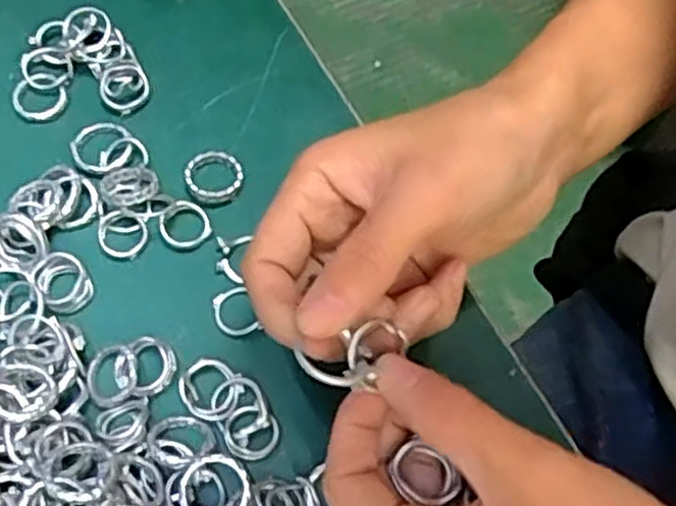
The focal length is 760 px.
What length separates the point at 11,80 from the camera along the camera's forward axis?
1.135ft

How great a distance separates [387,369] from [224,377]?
0.087 metres

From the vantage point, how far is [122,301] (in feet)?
0.982

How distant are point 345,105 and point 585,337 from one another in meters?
0.200

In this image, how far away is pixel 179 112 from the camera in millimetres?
336

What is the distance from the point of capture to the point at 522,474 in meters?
0.192

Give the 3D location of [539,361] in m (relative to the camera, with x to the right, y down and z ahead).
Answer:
(0.115, 0.064, 0.440)

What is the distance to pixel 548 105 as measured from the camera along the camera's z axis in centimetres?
25.4

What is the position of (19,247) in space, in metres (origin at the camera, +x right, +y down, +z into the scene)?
(-0.129, -0.001, 0.306)

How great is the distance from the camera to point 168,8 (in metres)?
0.360

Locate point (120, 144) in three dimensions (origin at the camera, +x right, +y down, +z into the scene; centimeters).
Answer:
(-9.3, -4.6, 32.5)

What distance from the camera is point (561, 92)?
0.259m

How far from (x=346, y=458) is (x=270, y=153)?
15.1cm

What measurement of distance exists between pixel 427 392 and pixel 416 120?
3.39 inches

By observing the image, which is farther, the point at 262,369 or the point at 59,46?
the point at 59,46

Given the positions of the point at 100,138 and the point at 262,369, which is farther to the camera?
the point at 100,138

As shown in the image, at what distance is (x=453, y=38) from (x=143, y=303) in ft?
3.504

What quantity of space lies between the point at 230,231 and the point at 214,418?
3.07 inches

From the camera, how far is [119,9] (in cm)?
35.8

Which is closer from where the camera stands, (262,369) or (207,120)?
(262,369)

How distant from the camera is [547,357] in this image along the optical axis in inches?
17.28
